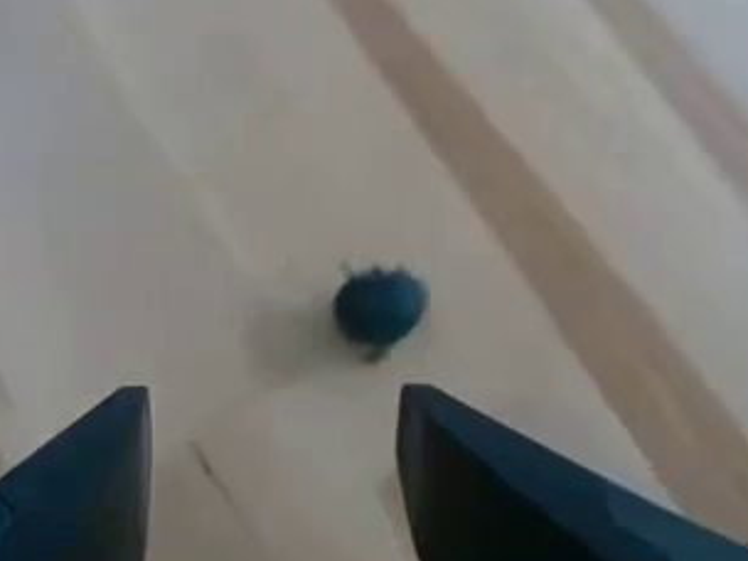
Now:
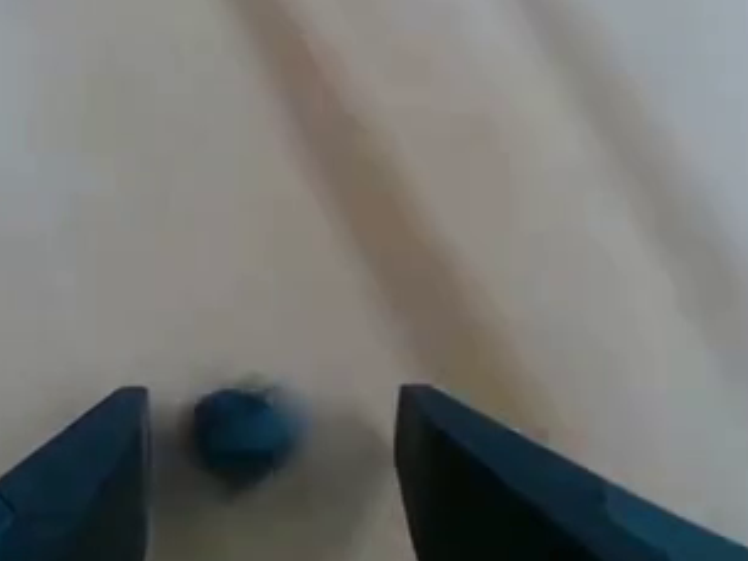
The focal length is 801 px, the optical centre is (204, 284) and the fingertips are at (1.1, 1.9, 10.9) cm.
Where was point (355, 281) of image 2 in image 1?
[449, 186]
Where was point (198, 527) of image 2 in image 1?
[351, 383]
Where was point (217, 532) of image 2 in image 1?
[368, 385]
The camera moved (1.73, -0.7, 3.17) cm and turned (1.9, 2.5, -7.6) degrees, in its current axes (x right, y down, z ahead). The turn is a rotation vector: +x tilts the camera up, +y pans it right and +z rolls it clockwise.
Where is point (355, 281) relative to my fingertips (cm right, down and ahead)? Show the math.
Match in image 1: (449, 186)
Lens distortion: small
Without the rotation = (449, 186) rotated by (-1.9, -2.5, 7.6) degrees = (420, 244)
Disparity in x = 420 - 355 = 65 px
Pixels from centre = 420 - 204 = 216 px
Depth = (focal length * move right - pixels from centre * move ahead) / disparity = (801 * 1.73 - 216 * 3.17) / 65 = (1385.73 - 684.72) / 65 = 701.01 / 65 = 10.8 cm
Right of the camera = (x - centre x) * depth / focal length = (355 - 204) * 10.8 / 801 = 2.0 cm
Down from the camera = (y - centre y) * depth / focal length = (281 - 284) * 10.8 / 801 = 0.0 cm
Offset = (right, down, depth) - fingertips = (2.0, 0.0, 10.8) - (1.1, 1.9, 10.9) = (0.9, -1.9, -0.1) cm
Would the fingertips close on that exact spot? no
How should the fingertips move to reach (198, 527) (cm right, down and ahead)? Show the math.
Match in image 1: (351, 383)
Lens distortion: small
Without the rotation = (351, 383) rotated by (-1.9, -2.5, 7.6) degrees = (300, 426)
Disparity in x = 300 - 198 = 102 px
Pixels from centre = 300 - 204 = 96 px
Depth = (focal length * move right - pixels from centre * move ahead) / disparity = (801 * 1.73 - 96 * 3.17) / 102 = (1385.73 - 304.32) / 102 = 1081.41 / 102 = 10.6 cm
Right of the camera = (x - centre x) * depth / focal length = (198 - 204) * 10.6 / 801 = -0.1 cm
Down from the camera = (y - centre y) * depth / focal length = (527 - 284) * 10.6 / 801 = 3.2 cm
Offset = (right, down, depth) - fingertips = (-0.1, 3.2, 10.6) - (1.1, 1.9, 10.9) = (-1.2, 1.3, -0.3) cm
Would the fingertips close on that exact spot? maybe
